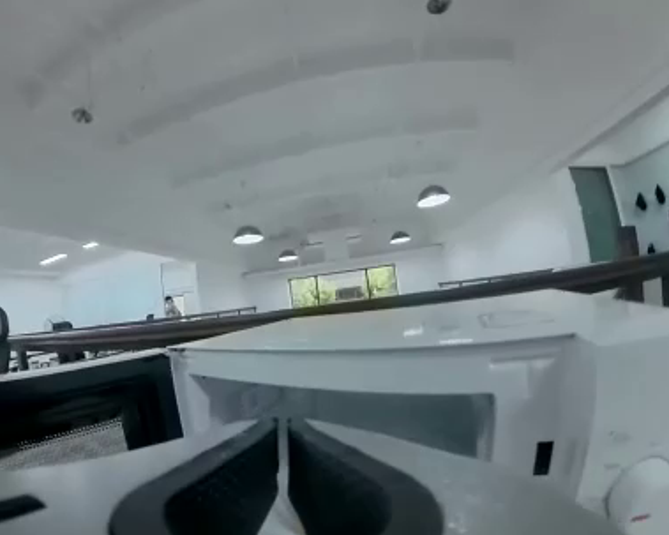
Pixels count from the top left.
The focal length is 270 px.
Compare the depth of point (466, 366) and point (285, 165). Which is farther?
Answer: point (285, 165)
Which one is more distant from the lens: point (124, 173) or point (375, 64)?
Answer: point (124, 173)
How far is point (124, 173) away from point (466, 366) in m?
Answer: ~5.16 m
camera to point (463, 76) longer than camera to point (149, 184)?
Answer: nope
